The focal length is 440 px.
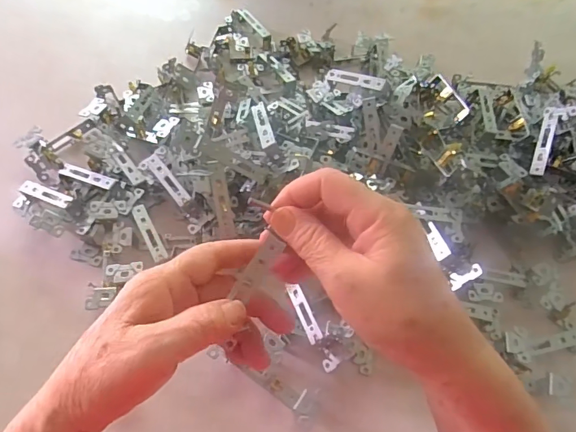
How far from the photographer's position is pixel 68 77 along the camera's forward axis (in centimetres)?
56.6

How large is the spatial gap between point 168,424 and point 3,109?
0.440m

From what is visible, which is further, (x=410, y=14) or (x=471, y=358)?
(x=410, y=14)

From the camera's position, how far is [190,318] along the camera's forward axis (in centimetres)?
24.7

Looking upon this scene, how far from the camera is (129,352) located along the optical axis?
0.225 metres

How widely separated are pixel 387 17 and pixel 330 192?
0.509 metres

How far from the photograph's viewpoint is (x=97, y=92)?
1.709 feet

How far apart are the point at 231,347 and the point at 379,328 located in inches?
4.53

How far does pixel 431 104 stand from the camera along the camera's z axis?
55.5 cm

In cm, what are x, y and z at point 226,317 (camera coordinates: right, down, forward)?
(-3.7, 6.1, 26.1)

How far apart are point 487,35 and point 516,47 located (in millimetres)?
45

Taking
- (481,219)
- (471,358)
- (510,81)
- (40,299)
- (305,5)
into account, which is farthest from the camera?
(305,5)

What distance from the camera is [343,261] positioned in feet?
0.807

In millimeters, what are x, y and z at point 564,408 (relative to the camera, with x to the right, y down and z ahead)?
(239, 167, 385)

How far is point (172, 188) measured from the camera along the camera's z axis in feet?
1.389

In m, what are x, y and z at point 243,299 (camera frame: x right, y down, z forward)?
(-0.029, 0.053, 0.278)

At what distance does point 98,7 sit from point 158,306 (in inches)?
22.03

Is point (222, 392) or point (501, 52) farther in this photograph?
point (501, 52)

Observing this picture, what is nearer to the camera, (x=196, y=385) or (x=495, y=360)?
(x=495, y=360)

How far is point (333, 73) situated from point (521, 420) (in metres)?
0.372

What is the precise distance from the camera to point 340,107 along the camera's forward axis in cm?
47.8

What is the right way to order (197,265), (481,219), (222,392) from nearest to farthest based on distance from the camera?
(197,265), (222,392), (481,219)

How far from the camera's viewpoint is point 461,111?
0.494 metres
